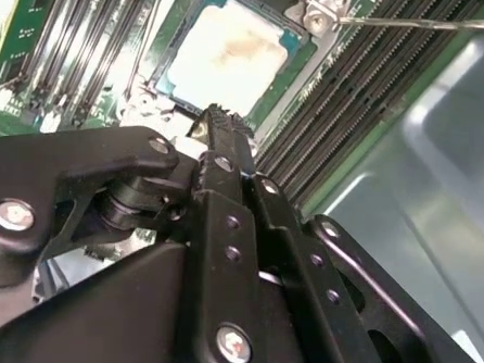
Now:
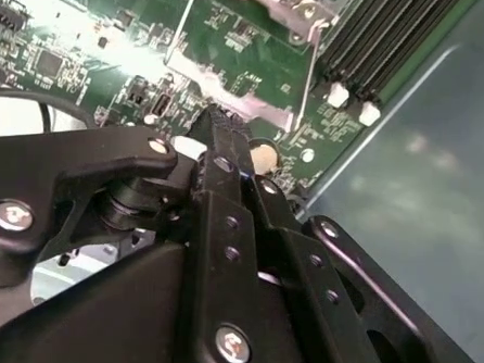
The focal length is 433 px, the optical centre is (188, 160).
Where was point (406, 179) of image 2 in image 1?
hidden
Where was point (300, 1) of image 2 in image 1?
hidden
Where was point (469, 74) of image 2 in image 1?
[373, 207]
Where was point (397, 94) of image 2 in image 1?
[320, 207]
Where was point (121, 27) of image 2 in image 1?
hidden
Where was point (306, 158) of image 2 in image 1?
hidden
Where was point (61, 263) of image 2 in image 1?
out of view
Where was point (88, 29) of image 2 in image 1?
hidden
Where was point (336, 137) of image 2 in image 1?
hidden
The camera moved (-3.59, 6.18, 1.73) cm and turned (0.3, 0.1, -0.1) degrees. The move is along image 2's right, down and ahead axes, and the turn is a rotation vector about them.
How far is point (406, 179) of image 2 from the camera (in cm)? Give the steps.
Same point in image 1: hidden, so can't triangulate
Estimated depth ≈ 19.5 cm
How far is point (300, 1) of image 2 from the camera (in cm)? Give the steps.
Same point in image 1: hidden, so can't triangulate
Estimated depth ≈ 19.6 cm
